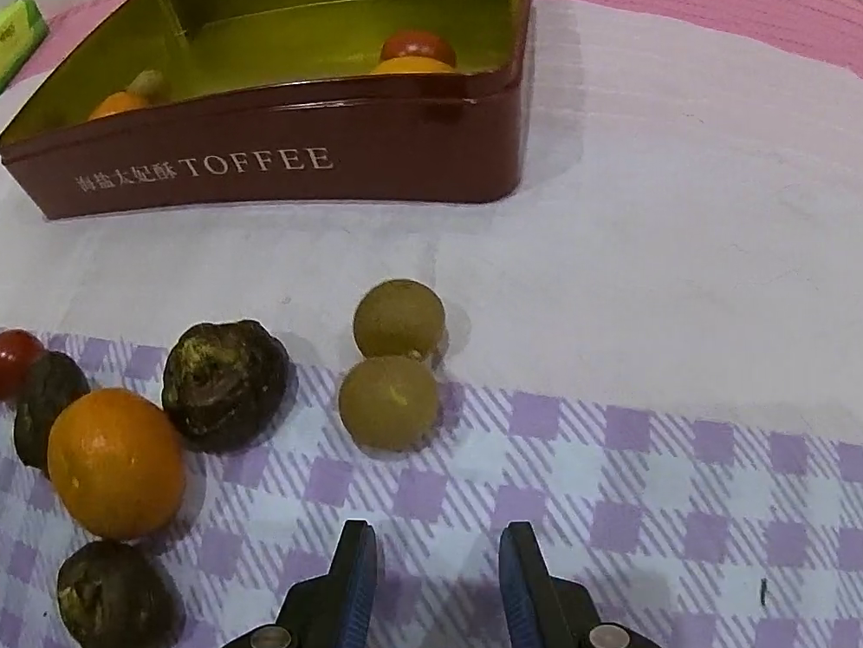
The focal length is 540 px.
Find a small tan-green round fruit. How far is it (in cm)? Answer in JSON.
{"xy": [386, 401], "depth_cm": 12.7}
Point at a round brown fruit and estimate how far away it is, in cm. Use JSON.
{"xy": [425, 44], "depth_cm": 18.0}
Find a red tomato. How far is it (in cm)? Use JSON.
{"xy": [6, 357], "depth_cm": 14.7}
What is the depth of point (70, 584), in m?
0.11
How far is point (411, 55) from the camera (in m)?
0.18
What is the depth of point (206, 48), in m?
0.26
